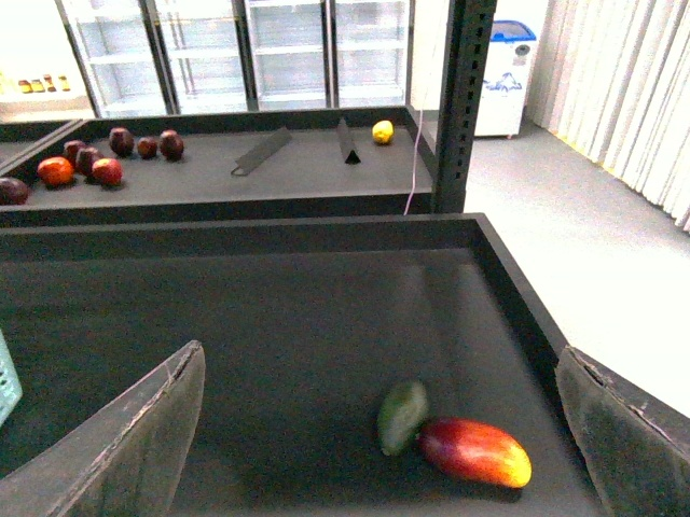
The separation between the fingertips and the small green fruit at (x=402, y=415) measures 17 in.
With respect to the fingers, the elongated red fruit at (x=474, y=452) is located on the right.
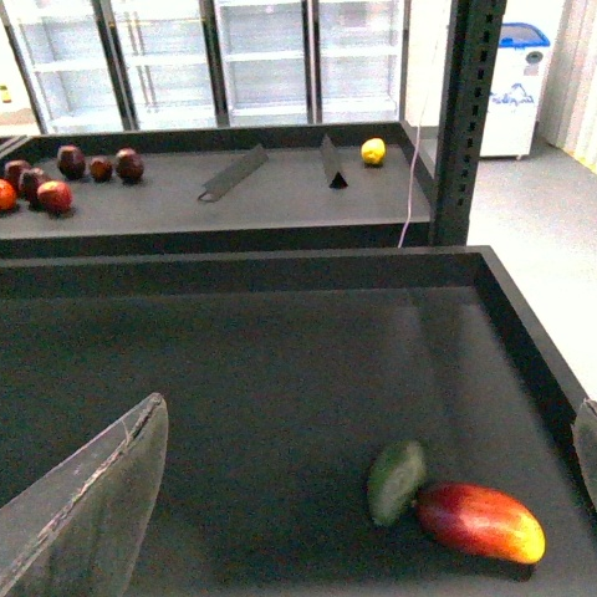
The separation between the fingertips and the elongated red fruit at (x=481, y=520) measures 17 in.
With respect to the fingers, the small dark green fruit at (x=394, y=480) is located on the right.
